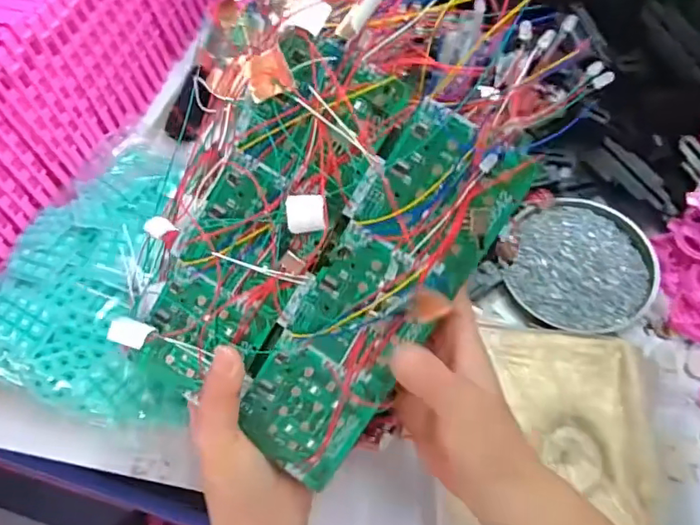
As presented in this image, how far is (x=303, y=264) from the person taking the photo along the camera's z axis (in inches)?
11.57

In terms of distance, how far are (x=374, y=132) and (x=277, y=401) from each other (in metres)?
0.160

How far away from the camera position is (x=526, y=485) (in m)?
0.298

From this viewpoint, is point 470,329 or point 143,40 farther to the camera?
point 143,40

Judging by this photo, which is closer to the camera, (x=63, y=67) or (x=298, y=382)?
(x=298, y=382)

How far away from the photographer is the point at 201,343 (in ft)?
1.021

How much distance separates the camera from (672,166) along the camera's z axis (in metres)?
0.531

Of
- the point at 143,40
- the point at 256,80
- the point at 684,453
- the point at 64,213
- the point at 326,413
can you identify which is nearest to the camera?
the point at 256,80

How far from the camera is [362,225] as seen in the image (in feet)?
0.942

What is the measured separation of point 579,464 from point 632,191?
263 mm

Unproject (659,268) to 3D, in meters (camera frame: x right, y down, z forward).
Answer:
(0.291, 0.006, 0.519)

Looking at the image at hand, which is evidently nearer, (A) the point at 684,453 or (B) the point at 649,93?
(A) the point at 684,453

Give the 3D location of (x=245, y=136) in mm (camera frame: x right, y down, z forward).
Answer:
(-57, -69, 290)

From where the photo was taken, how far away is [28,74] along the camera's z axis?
48.0cm

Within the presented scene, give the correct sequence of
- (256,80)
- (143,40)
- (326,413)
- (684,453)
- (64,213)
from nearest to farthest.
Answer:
(256,80) < (326,413) < (684,453) < (64,213) < (143,40)

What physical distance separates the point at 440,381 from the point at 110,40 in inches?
19.48

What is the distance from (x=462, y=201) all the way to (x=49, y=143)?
0.442 m

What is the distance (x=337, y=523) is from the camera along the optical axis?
43.4cm

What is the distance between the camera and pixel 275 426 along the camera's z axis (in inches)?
12.28

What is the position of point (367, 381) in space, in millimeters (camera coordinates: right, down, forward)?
(9, 66, 297)

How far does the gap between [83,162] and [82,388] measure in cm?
24.8

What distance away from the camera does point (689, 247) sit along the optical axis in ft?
1.662

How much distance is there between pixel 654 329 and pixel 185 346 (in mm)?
421
